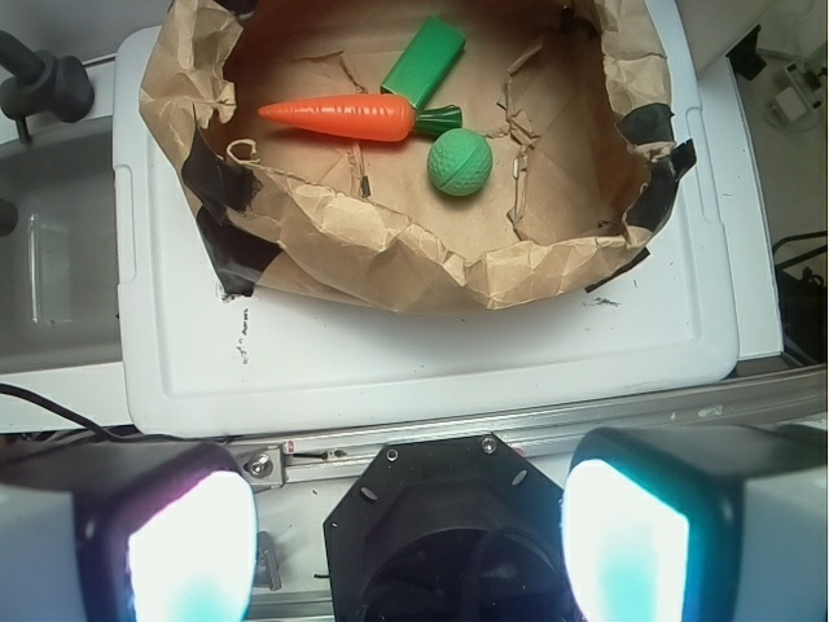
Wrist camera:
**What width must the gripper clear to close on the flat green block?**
Around 0.033 meters, I'd say.

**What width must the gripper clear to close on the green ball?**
Around 0.040 meters, I'd say.

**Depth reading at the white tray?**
Roughly 0.277 meters.

